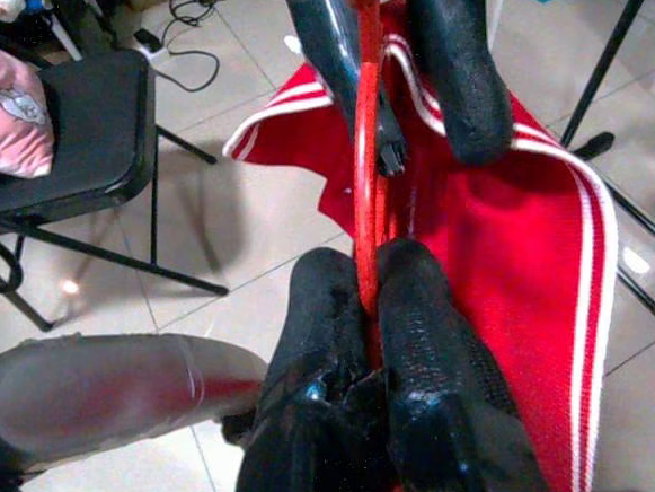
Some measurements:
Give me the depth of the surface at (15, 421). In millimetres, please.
308 millimetres
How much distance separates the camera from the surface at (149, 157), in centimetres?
81.6 centimetres
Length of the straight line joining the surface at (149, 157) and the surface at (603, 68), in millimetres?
803 millimetres
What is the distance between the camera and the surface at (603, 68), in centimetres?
75.1 centimetres
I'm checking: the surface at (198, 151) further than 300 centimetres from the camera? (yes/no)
No
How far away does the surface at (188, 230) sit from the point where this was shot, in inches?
43.6 inches
